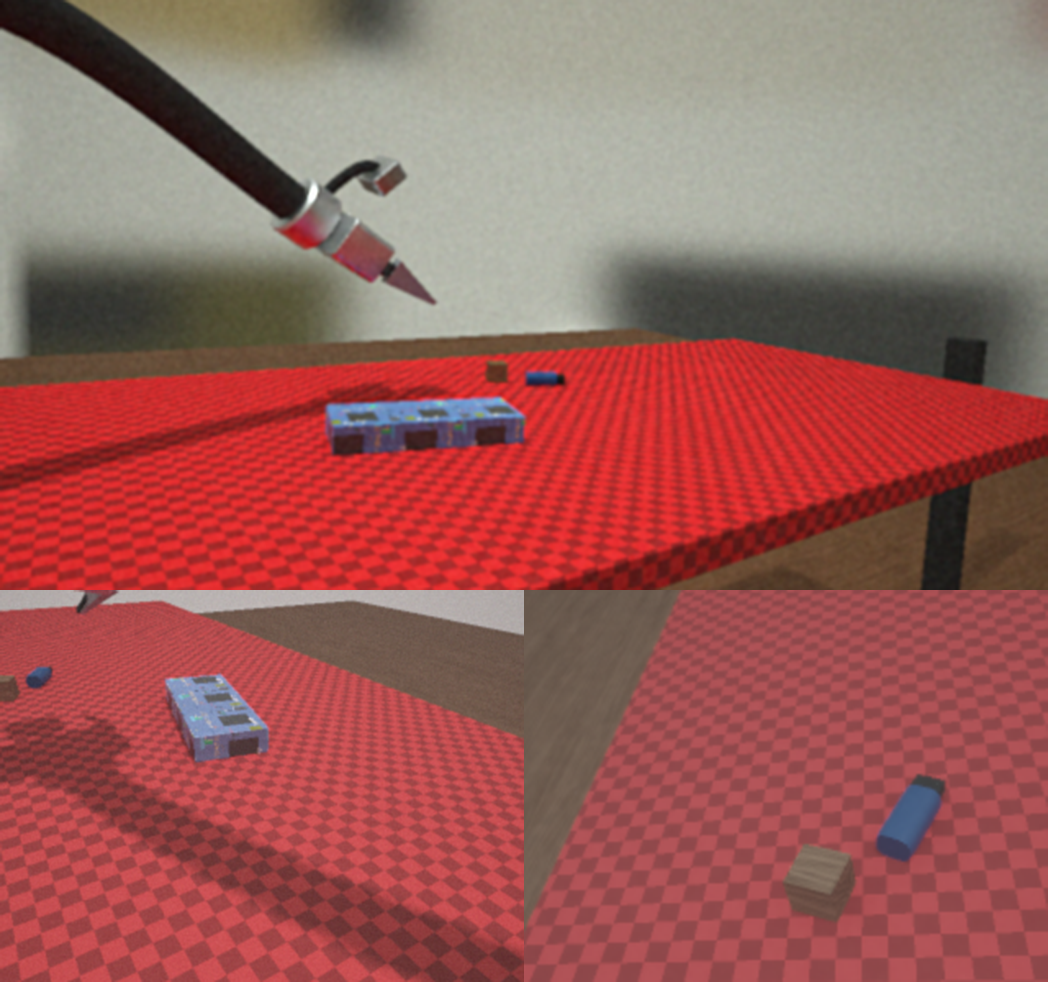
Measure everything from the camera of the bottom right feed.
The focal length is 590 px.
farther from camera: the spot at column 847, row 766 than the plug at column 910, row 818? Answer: Yes
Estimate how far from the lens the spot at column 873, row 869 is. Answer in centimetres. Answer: Around 32.0 centimetres.
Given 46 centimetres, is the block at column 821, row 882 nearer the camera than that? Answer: Yes
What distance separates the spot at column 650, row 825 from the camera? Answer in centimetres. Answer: Its depth is about 38.3 centimetres.
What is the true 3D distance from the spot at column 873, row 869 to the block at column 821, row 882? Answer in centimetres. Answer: It's about 4.6 centimetres.
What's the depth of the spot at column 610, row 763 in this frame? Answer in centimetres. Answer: It's 44.2 centimetres away.
